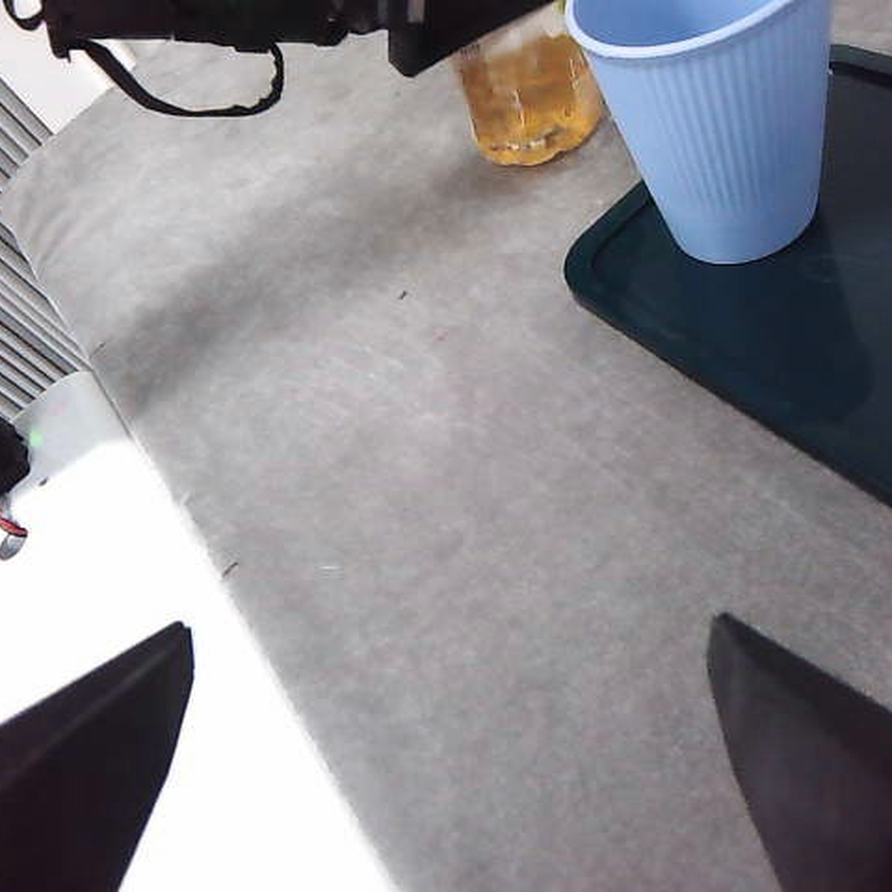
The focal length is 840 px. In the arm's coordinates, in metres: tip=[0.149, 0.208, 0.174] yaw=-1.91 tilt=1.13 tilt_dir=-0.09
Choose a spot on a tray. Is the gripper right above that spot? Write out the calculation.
Tray: at (879, 372)
Where the gripper would land: (702, 877)
Error right in the picture ~ 0.089 m
Error up in the picture ~ 0.143 m
Picture right, in the arm's axes = (cos(yaw), sin(yaw)) = (cos(-1.91), sin(-1.91)) = (-0.333, -0.943)
Picture up, in the arm's axes = (-sin(yaw), cos(yaw)) = (0.943, -0.333)
Move = error right * picture right + error up * picture up = 0.089 * (-0.333, -0.943) + 0.143 * (0.943, -0.333) = (0.105, -0.132) m
Target = tip + move = (0.149, 0.208) + (0.105, -0.132) = (0.254, 0.076) m
Distance to move = sqrt(0.105**2 + (-0.132)**2) = 0.169 m
Lined up (within 0.02 m)? 0.169 >= 0.02, so no
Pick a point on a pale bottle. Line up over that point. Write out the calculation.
Pale bottle: at (530, 95)
Where the gripper would land: (702, 877)
Error right in the picture ~ -0.004 m
Error up in the picture ~ 0.304 m
Picture right, in the arm's axes = (cos(yaw), sin(yaw)) = (cos(-1.91), sin(-1.91)) = (-0.333, -0.943)
Picture up, in the arm's axes = (-sin(yaw), cos(yaw)) = (0.943, -0.333)
Move = error right * picture right + error up * picture up = -0.004 * (-0.333, -0.943) + 0.304 * (0.943, -0.333) = (0.288, -0.097) m
Target = tip + move = (0.149, 0.208) + (0.288, -0.097) = (0.437, 0.111) m
Distance to move = sqrt(0.288**2 + (-0.097)**2) = 0.304 m
Already lined up (within 0.02 m)? 0.304 >= 0.02, so no
